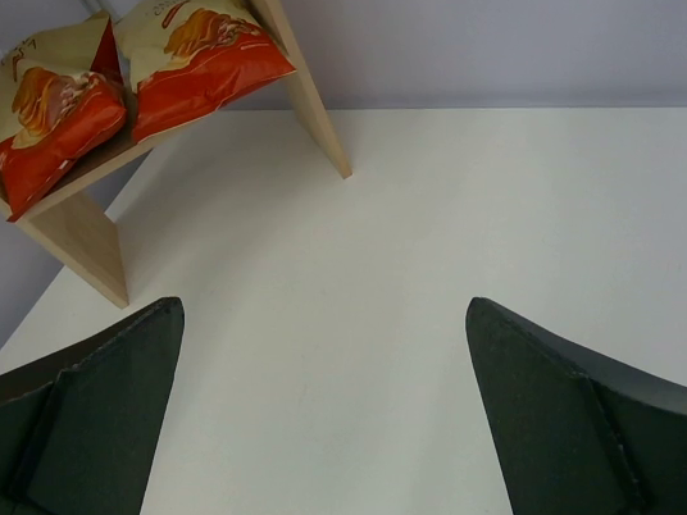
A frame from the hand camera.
Which has the lower depth value, the spot at pixel (245, 138) or the spot at pixel (617, 445)?
The spot at pixel (617, 445).
Which has the lower depth value, the spot at pixel (588, 425) or the spot at pixel (603, 9)?
The spot at pixel (588, 425).
Which has the lower depth value, the spot at pixel (446, 382) or the spot at pixel (318, 30)?
The spot at pixel (446, 382).
Depth of the spot at pixel (281, 146) from the viewer, in cm?
Approx. 84.2 cm.
Not the pixel distance, the real one: how far is the spot at pixel (318, 30) from the spot at pixel (617, 445), in cm?
Approx. 77.1 cm.
